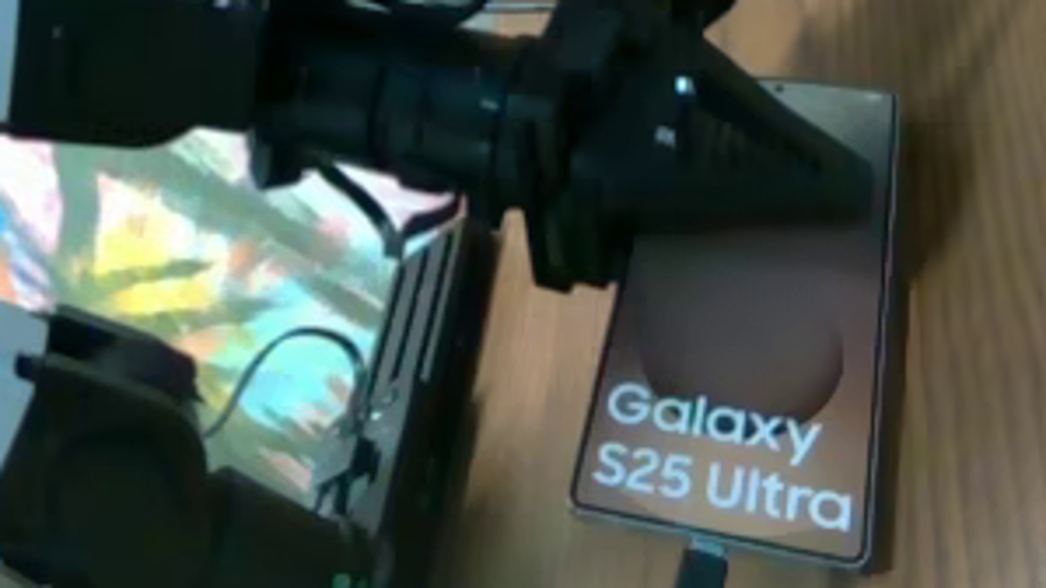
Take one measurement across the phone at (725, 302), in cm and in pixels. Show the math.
Real span ≈ 7.9 cm
Endpoints: (621, 282), (898, 337)
Span in pixels = √((898 − 621)² + (337 − 282)²) = 282 px
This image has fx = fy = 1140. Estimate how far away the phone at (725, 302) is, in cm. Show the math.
Distance from the camera = focal length × real span / span in pixels = 1140 × 7.9 / 282 = 31.9 cm
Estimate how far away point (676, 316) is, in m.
0.333
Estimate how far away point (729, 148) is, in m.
0.337
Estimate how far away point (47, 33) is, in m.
0.341
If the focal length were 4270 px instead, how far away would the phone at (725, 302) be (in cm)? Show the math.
Distance from the camera = focal length × real span / span in pixels = 4270 × 7.9 / 282 = 119.6 cm
